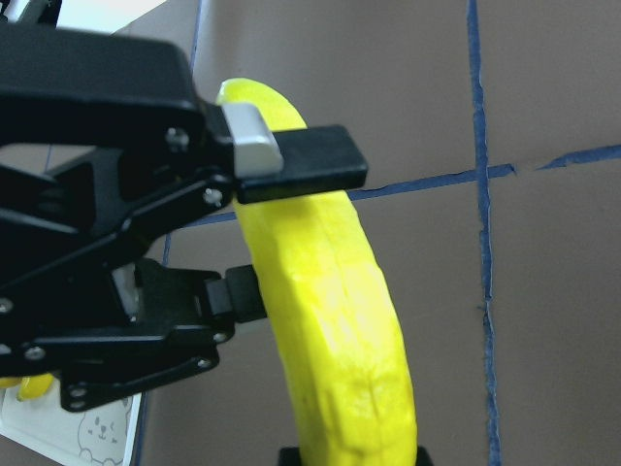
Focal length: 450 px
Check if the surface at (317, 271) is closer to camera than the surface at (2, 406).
yes
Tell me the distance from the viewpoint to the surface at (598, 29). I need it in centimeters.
34.5 cm
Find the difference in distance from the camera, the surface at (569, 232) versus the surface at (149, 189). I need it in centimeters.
18.5 cm
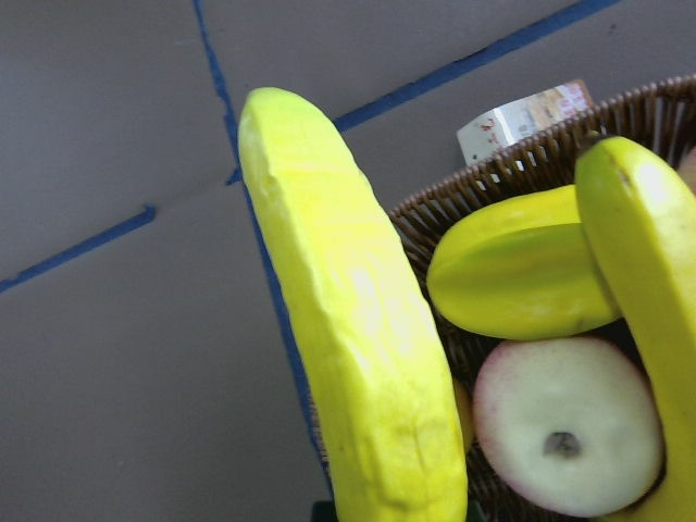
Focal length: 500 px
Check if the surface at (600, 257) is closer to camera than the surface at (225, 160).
yes
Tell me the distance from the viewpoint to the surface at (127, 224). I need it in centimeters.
43.9 cm
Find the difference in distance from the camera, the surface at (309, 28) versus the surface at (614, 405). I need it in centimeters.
17.8 cm
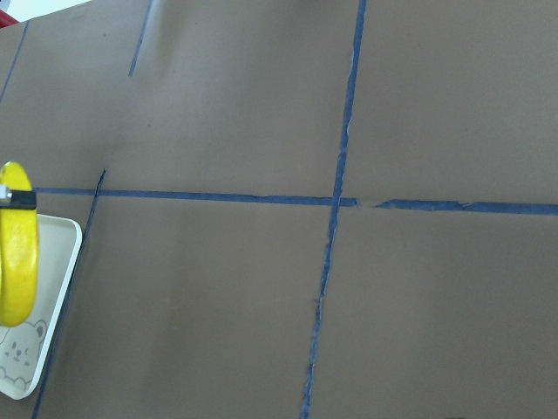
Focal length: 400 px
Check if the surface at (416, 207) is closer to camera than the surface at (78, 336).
yes
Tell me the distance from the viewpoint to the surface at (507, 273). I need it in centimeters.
35.6 cm
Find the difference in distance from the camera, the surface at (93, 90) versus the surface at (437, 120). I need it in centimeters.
30.2 cm
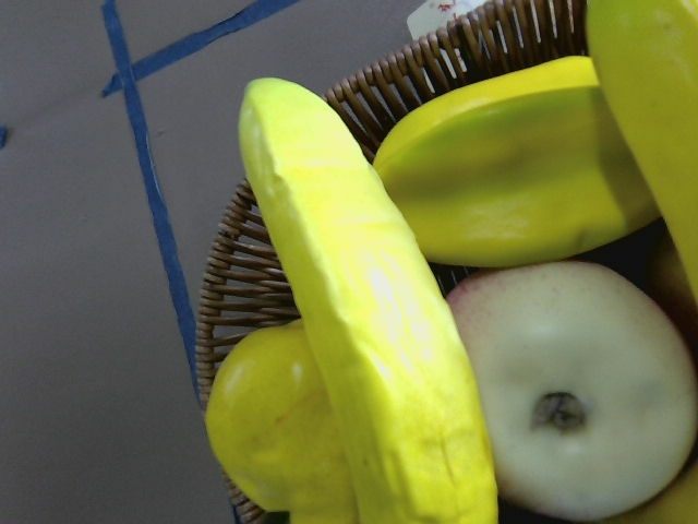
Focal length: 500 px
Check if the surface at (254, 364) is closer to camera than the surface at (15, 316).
yes
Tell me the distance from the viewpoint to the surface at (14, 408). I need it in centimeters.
28.9 cm
